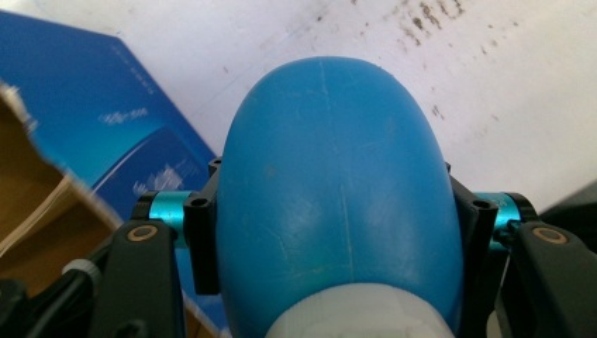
- pixel (348, 176) camera distance: 0.072 m
- measured distance pixel (431, 234) to pixel (576, 166): 0.341 m
- camera range gap pixel (576, 166) over pixel (431, 234): 0.233 m
